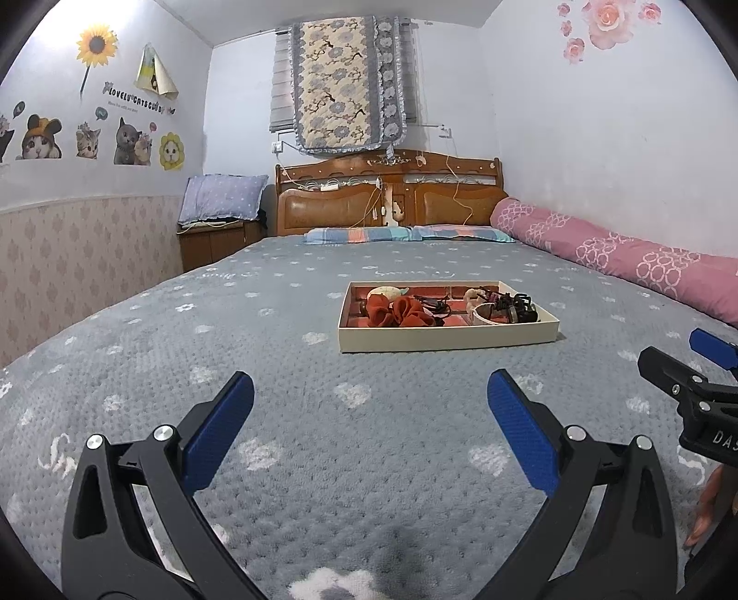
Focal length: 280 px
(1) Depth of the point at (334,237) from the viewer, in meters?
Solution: Roughly 1.604 m from the viewpoint.
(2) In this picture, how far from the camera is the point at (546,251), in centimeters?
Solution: 125.0 cm, roughly.
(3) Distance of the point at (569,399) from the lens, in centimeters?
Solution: Roughly 23.6 cm from the viewpoint.
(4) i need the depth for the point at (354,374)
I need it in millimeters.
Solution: Roughly 323 mm.
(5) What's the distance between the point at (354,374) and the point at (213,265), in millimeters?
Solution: About 950 mm apart.
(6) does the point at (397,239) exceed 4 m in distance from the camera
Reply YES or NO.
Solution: NO
